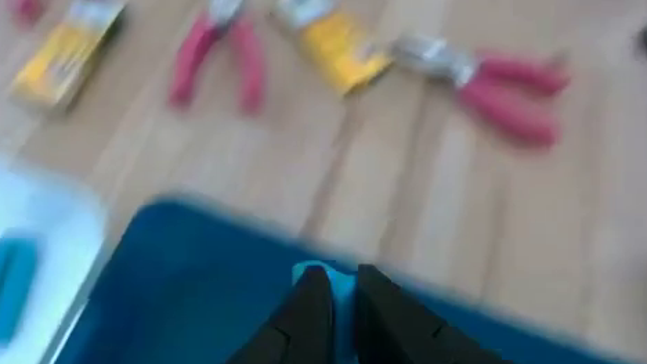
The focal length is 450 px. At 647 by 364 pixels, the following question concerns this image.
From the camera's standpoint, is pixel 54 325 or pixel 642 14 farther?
pixel 642 14

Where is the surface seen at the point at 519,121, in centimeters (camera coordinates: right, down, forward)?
(13.7, -4.2, 32.6)

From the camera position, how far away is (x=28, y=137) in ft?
0.911

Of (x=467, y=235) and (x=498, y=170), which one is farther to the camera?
(x=498, y=170)

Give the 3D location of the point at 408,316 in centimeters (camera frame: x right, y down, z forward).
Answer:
(1.5, 2.3, 7.8)

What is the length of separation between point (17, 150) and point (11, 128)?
0.018 m

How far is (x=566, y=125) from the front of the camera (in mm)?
350

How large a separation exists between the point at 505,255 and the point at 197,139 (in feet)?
0.707

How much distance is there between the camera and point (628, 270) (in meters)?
0.304

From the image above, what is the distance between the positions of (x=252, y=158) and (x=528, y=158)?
0.647 feet

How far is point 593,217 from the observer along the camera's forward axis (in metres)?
0.317

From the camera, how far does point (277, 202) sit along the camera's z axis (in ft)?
0.935

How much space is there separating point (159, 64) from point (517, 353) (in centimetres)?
28.7

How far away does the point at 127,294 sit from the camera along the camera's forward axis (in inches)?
8.52

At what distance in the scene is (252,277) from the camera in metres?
0.257

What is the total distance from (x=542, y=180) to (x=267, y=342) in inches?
12.01

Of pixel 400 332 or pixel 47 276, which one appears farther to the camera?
pixel 47 276

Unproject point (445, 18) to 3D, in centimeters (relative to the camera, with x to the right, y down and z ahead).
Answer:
(9.9, -13.3, 37.9)

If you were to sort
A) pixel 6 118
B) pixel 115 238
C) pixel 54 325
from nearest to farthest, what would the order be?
pixel 54 325 < pixel 115 238 < pixel 6 118

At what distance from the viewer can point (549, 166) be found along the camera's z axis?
33.0 cm

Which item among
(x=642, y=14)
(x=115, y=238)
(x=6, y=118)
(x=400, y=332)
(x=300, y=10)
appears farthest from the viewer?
(x=642, y=14)

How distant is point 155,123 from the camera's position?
11.66 inches

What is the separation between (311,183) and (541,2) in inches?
10.77
